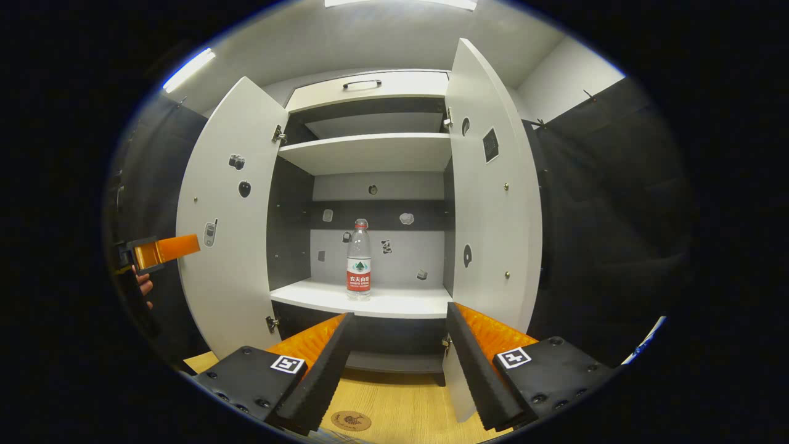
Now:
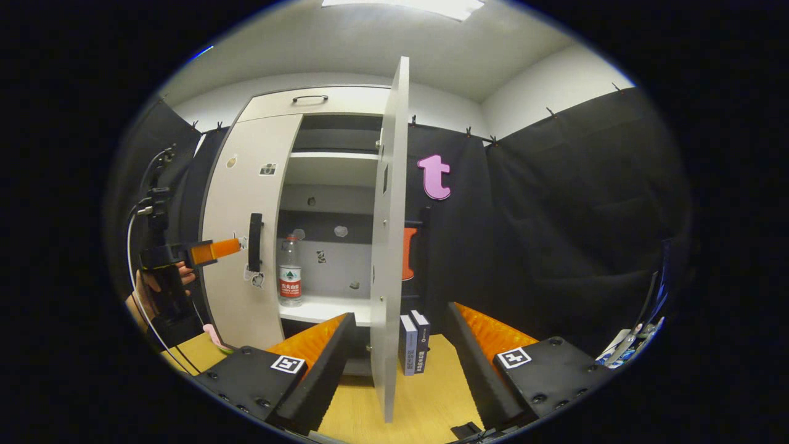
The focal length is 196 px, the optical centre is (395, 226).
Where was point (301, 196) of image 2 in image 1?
[361, 185]
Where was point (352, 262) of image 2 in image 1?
[420, 251]
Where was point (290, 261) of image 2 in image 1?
[359, 251]
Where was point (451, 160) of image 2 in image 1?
hidden
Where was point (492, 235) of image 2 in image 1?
[553, 220]
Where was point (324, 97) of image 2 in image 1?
[377, 82]
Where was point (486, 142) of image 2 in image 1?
[534, 125]
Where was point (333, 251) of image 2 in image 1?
[399, 240]
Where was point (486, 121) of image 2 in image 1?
[527, 106]
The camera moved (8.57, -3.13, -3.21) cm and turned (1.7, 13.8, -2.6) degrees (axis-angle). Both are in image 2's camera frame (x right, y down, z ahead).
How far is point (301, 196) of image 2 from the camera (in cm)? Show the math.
In image 1: (361, 185)
Lens distortion: too large to triangulate
Estimated depth: about 72.9 cm
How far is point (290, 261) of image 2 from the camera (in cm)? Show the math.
In image 1: (359, 251)
Lens distortion: too large to triangulate
Estimated depth: about 51.4 cm
